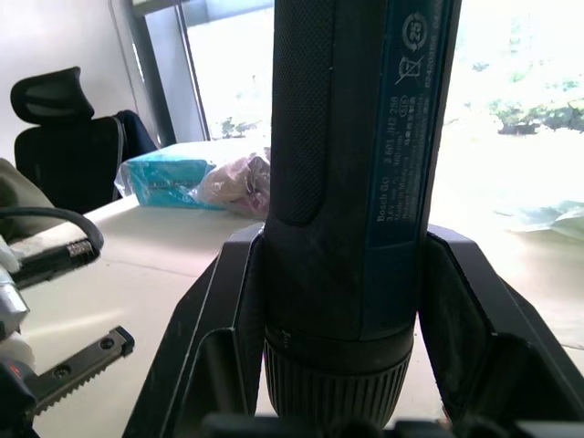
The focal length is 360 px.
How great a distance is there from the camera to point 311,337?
0.079m

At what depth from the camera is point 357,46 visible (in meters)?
0.061

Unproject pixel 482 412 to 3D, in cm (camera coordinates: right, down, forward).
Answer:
(3.4, 3.5, 6.2)

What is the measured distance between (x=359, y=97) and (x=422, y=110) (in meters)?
0.012

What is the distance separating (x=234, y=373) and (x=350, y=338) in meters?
0.027

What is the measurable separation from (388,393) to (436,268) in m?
0.033

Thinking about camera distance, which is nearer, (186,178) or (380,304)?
(380,304)

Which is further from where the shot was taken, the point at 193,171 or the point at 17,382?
the point at 193,171

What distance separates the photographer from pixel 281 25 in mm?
67

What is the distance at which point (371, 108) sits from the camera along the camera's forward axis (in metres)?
0.063

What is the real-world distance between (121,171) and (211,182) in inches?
9.64

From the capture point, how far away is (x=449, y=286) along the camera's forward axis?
0.069 meters

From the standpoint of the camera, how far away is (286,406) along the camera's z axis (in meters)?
0.089

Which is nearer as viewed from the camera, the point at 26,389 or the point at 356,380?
the point at 356,380

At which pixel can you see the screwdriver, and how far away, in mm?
(355,164), 66 mm

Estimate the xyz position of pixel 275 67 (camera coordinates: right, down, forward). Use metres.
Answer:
(-0.003, -0.029, 0.070)

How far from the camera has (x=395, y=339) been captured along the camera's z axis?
0.078m

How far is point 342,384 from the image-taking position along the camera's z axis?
8.0 cm
